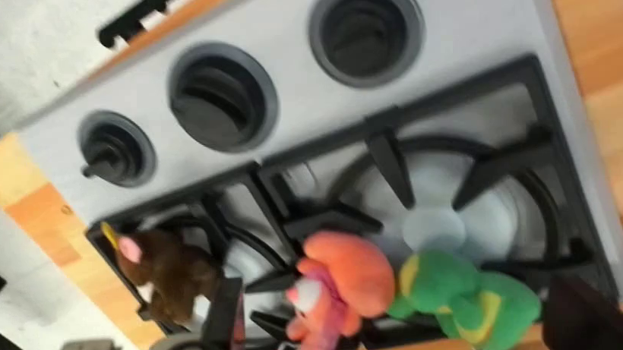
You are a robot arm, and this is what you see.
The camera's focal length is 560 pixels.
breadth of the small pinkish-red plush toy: 0.046 m
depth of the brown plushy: 0.303 m
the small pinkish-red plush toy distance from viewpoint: 0.269 m
